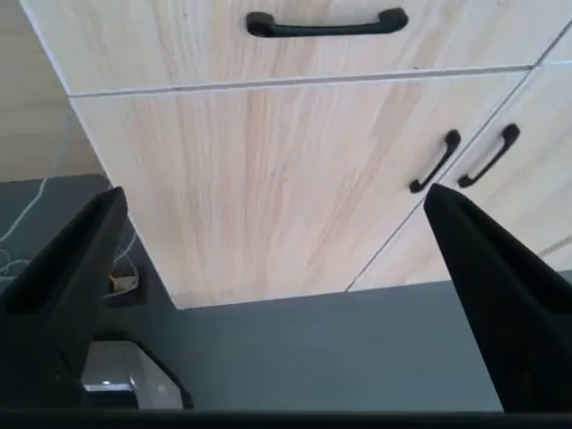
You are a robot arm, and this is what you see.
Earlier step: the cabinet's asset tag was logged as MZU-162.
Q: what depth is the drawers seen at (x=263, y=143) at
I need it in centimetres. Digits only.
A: 47.9
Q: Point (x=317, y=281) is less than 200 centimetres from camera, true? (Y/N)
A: Y
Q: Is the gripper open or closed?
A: The gripper is open.
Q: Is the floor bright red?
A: No, the floor is grey.
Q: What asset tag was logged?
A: MZU-162
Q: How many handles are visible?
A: There are three handles visible.
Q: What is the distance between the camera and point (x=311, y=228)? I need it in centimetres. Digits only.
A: 74.6
